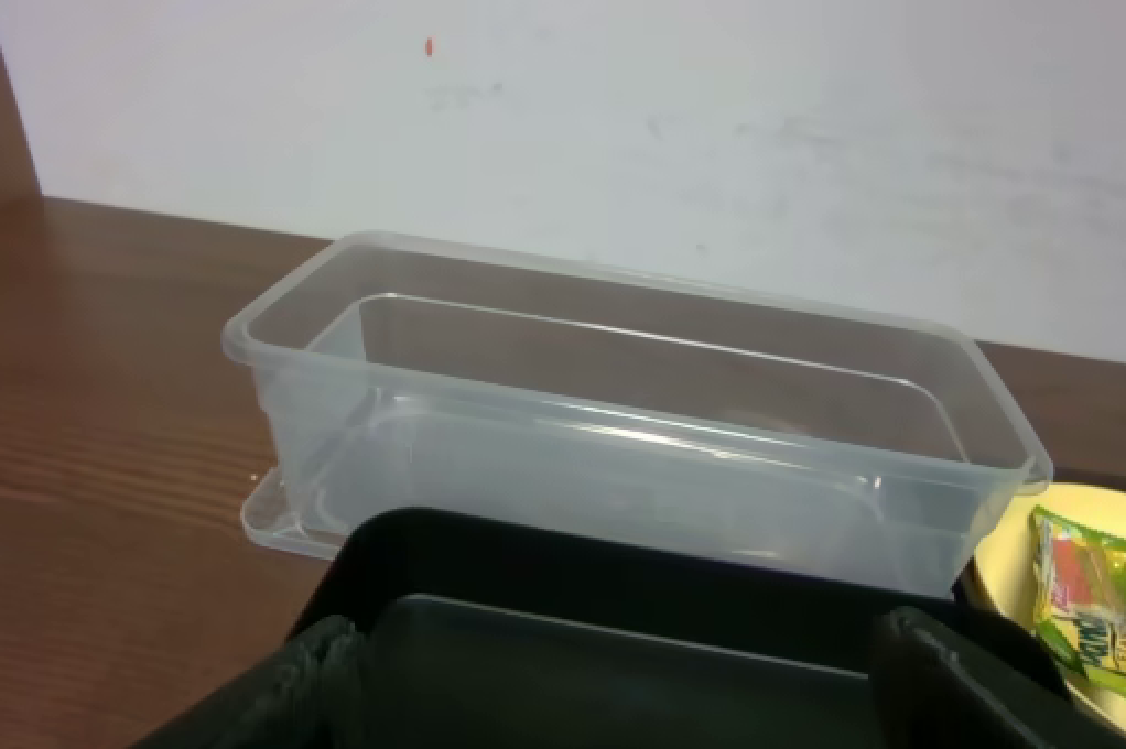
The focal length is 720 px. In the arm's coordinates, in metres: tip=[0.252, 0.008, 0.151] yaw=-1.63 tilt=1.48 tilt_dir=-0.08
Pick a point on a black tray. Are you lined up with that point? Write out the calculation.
Black tray: at (631, 639)
Spot straight below the gripper: below the image
Error right in the image ≈ 0.033 m
Error up in the image ≈ 0.138 m
Image right, in the arm's axes = (cos(yaw), sin(yaw)) = (cos(-1.63), sin(-1.63)) = (-0.059, -0.998)
Image up, in the arm's axes = (-sin(yaw), cos(yaw)) = (0.998, -0.059)
Move = error right × image right + error up × image up = 0.033 × (-0.059, -0.998) + 0.138 × (0.998, -0.059) = (0.136, -0.041) m
Target = tip + move = (0.252, 0.008) + (0.136, -0.041) = (0.388, -0.033) m
Length of the move = √(0.136² + (-0.041)²) = 0.142 m
Lined up (within 0.02 m)? 0.142 ≥ 0.02, so no
